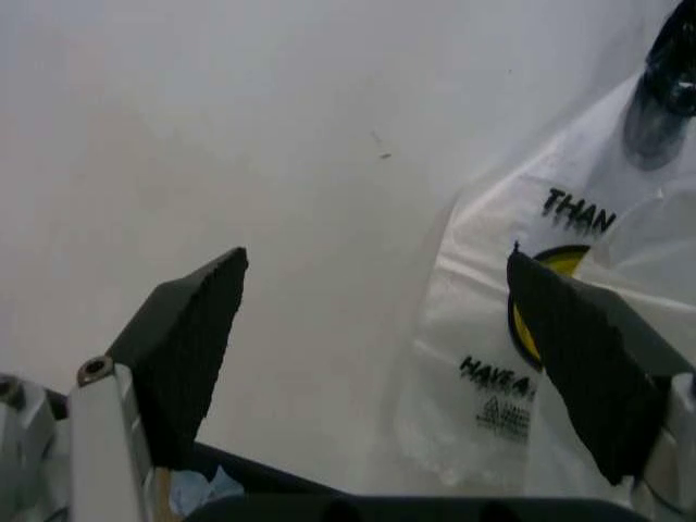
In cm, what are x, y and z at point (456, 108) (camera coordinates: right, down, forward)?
(12.3, -13.0, 39.5)

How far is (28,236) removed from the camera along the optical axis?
45.4 centimetres

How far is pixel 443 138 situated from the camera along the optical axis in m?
0.405

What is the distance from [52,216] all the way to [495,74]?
1.809 feet

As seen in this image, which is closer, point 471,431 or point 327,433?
point 471,431

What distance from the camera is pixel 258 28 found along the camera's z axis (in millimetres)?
379

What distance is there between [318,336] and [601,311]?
41.1 cm

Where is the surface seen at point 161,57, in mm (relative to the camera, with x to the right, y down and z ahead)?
(-205, -172, 390)

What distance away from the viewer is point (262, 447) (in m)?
0.536

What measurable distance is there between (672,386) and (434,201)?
365 mm

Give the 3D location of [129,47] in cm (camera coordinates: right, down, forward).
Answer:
(-23.9, -17.9, 38.8)

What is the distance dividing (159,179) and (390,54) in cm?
29.5

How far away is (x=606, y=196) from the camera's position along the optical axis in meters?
0.381

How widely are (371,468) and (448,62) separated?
1.415 feet

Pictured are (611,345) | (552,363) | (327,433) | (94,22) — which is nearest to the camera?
(611,345)

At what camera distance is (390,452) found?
526 mm

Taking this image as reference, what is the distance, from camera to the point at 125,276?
46.5 centimetres

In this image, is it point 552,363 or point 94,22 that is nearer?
point 552,363

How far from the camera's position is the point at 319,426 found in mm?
520

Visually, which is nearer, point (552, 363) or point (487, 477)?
point (552, 363)

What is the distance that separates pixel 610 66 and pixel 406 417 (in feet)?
1.196

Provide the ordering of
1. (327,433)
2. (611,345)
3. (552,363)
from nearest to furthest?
(611,345)
(552,363)
(327,433)

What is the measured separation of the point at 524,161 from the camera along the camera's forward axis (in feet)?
1.296
